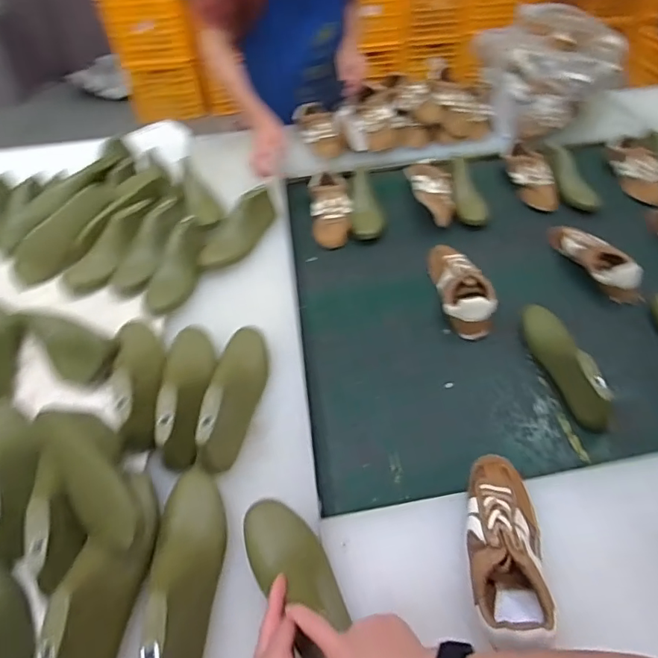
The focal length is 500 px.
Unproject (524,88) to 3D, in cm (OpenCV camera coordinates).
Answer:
(50.6, -62.4, 118.0)

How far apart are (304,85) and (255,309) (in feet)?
2.341

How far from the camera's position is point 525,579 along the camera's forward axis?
57.0 cm

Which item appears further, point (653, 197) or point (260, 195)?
point (653, 197)

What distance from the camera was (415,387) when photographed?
0.852m

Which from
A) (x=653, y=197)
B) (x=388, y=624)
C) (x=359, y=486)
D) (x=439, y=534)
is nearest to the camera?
(x=388, y=624)

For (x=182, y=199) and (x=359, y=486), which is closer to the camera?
(x=359, y=486)

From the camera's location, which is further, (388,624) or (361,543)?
(361,543)

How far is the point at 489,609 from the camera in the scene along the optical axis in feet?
1.888

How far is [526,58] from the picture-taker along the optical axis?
3.754 feet

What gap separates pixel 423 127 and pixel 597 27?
1.712 ft

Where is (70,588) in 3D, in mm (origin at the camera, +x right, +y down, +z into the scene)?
(-259, 254, 573)

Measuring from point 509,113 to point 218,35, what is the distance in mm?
770

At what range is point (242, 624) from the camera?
614 millimetres

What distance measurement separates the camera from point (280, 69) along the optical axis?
122.6 cm

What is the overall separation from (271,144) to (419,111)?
1.390 feet

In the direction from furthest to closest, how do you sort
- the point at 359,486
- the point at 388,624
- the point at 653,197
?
1. the point at 653,197
2. the point at 359,486
3. the point at 388,624

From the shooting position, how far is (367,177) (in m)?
1.141

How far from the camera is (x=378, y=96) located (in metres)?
1.286

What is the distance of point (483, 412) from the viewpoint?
0.822 meters

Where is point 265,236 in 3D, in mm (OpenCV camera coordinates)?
(-131, -205, 1060)

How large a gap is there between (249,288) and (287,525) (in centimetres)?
45.7

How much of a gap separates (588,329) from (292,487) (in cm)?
60.9
